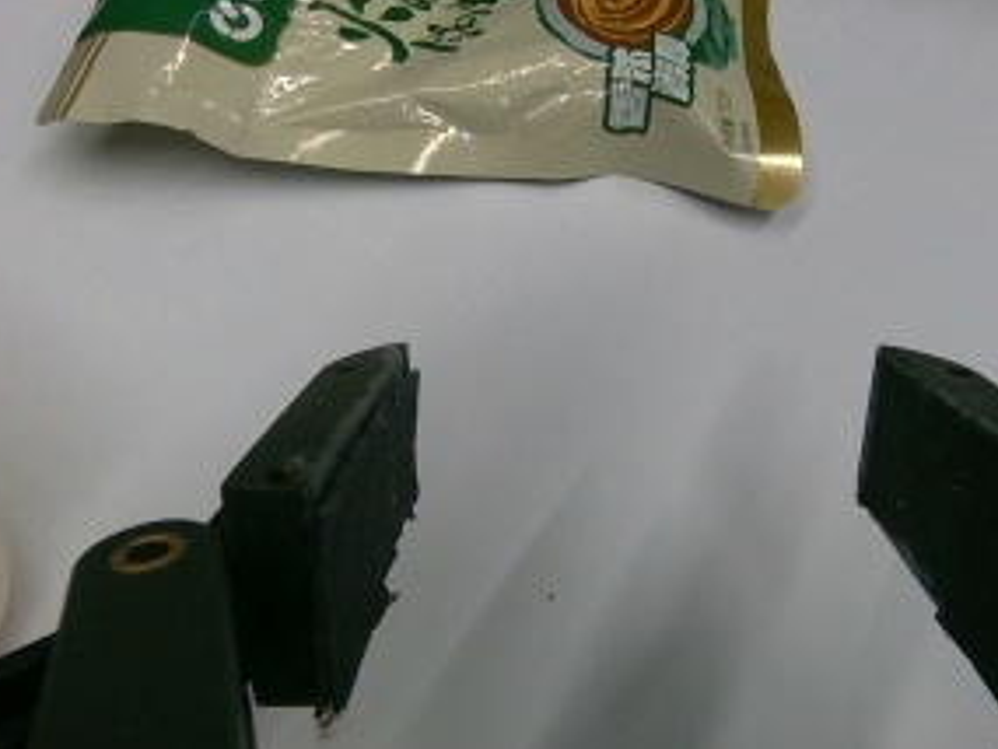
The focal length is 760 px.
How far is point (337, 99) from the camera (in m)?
0.189
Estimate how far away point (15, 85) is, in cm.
20.2
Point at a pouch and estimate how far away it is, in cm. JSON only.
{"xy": [446, 50], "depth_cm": 19.7}
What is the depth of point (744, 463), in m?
0.150
